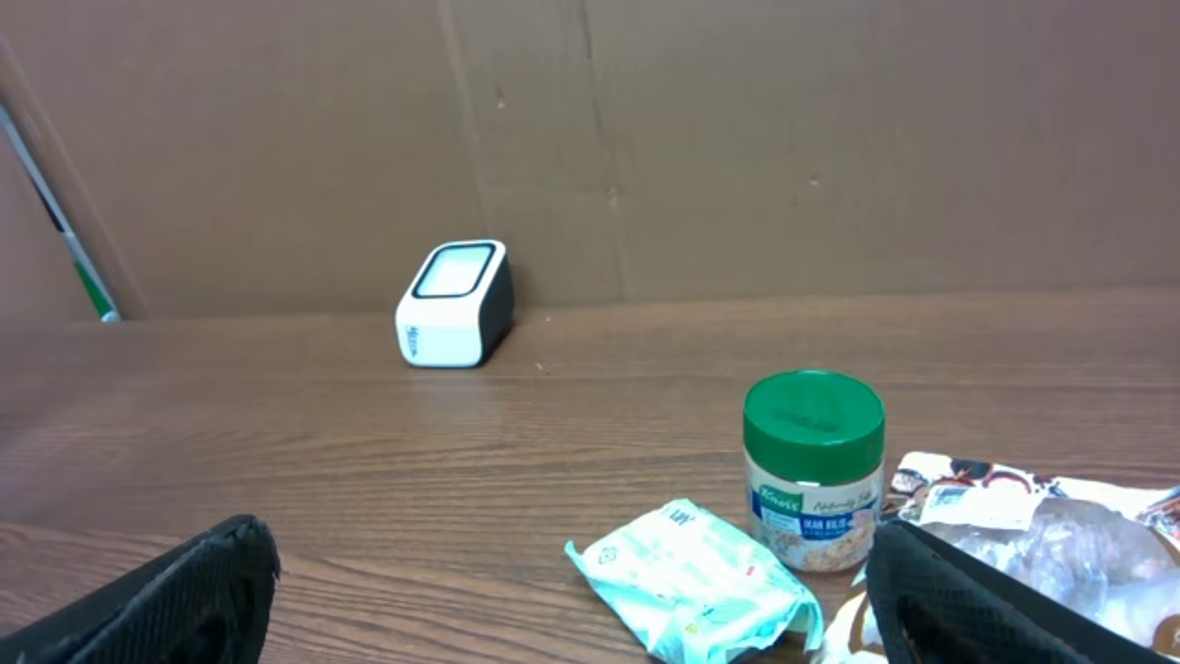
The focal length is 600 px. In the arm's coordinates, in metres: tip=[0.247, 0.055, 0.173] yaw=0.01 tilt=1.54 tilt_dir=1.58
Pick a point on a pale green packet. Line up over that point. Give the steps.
Pale green packet: pixel (703, 592)
Going straight down, the gripper lands: below the picture
Offset right in the picture ≈ 0.030 m
Offset up in the picture ≈ 0.122 m
Picture right, in the arm's axes = (cos(yaw), sin(yaw)) = (cos(0.01), sin(0.01)) = (1.000, 0.010)
Picture up, in the arm's axes = (-sin(yaw), cos(yaw)) = (-0.010, 1.000)
Move = offset right · picture right + offset up · picture up = 0.030 · (1.000, 0.010) + 0.122 · (-0.010, 1.000) = (0.029, 0.122) m
Target = tip + move = (0.247, 0.055) + (0.029, 0.122) = (0.276, 0.177) m
Distance to move = √(0.029² + 0.122²) = 0.125 m
Already lined up (within 0.02 m)? 0.125 ≥ 0.02, so no
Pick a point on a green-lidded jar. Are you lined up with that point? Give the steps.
Green-lidded jar: pixel (814, 434)
Going straight down, the gripper lands: below the picture
Offset right in the picture ≈ 0.090 m
Offset up in the picture ≈ 0.156 m
Picture right, in the arm's axes = (cos(yaw), sin(yaw)) = (cos(0.01), sin(0.01)) = (1.000, 0.010)
Picture up, in the arm's axes = (-sin(yaw), cos(yaw)) = (-0.010, 1.000)
Move = offset right · picture right + offset up · picture up = 0.090 · (1.000, 0.010) + 0.156 · (-0.010, 1.000) = (0.088, 0.157) m
Target = tip + move = (0.247, 0.055) + (0.088, 0.157) = (0.335, 0.212) m
Distance to move = √(0.088² + 0.157²) = 0.180 m
Lined up (within 0.02 m)? 0.180 ≥ 0.02, so no
